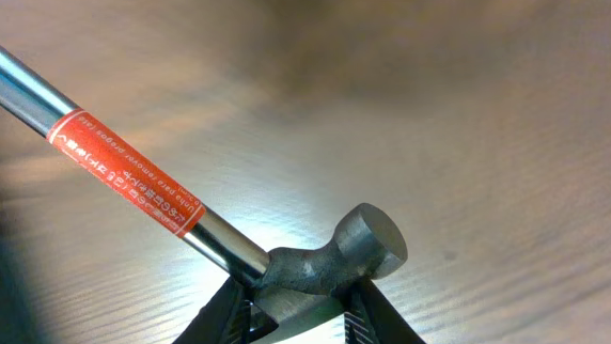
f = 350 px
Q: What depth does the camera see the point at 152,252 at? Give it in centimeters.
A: roughly 19.1 centimeters
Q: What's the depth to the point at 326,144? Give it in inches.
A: roughly 7.1 inches
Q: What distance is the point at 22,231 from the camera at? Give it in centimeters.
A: roughly 18.9 centimeters
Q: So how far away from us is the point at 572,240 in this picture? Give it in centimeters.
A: roughly 19.1 centimeters
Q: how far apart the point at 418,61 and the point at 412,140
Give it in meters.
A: roughly 0.039 meters
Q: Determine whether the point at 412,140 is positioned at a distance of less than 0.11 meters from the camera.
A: nope
